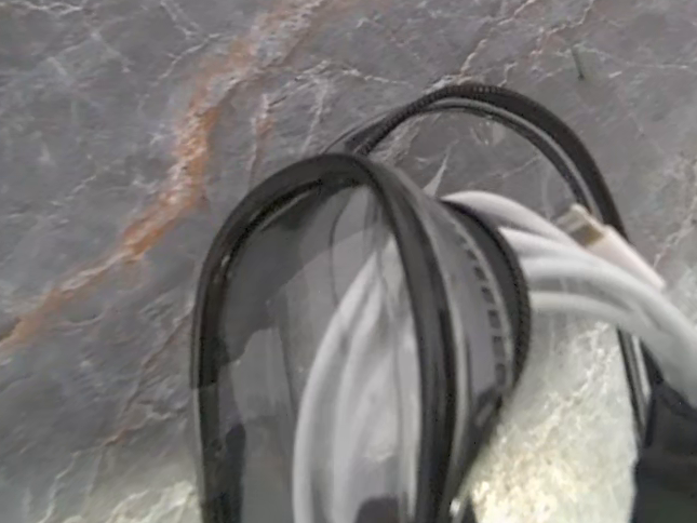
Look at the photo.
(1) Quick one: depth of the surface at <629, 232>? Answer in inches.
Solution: It's 7.3 in away.
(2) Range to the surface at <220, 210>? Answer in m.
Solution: About 0.161 m from the camera.
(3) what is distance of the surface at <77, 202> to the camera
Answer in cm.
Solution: It's about 15.4 cm away.
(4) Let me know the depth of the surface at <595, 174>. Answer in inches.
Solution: Looks like 7.1 in.
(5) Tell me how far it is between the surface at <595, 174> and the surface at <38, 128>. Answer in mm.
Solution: Close to 130 mm.
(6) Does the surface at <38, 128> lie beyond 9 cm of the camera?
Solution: Yep.
